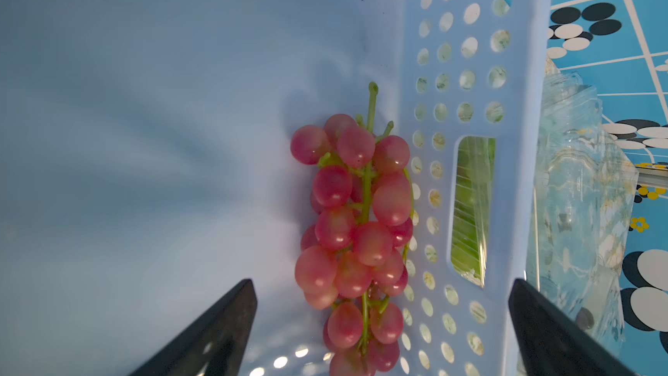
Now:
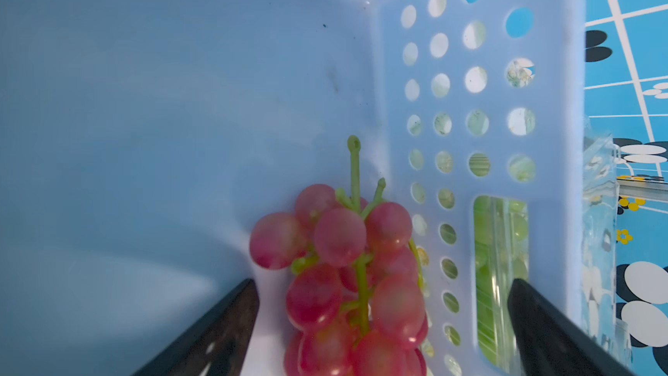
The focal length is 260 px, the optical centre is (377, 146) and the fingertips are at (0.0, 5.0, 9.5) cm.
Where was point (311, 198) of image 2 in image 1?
[336, 122]
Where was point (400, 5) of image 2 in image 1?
out of view
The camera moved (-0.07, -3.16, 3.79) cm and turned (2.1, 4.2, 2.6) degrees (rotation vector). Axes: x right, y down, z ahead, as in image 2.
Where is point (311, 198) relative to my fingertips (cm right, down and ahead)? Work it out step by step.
In image 1: (336, 122)
Lens distortion: small, but non-square pixels can throw off triangulation
Depth ≈ 10.3 cm
Right of the camera ≈ -2.7 cm
Down from the camera ≈ 1.9 cm
From the fingertips = (right, down, depth) − fingertips = (-2.7, 1.9, 10.3) − (0.0, 5.0, 9.5) = (-2.7, -3.1, 0.8) cm
Would closing now pinch that exact spot? no
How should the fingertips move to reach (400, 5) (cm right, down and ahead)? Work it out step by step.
In image 1: out of view, so can't triangulate
Depth ≈ 11.7 cm
Right of the camera ≈ 1.0 cm
Down from the camera ≈ -5.9 cm
From the fingertips = (right, down, depth) − fingertips = (1.0, -5.9, 11.7) − (0.0, 5.0, 9.5) = (1.0, -10.9, 2.2) cm
Would closing now pinch that exact spot? no
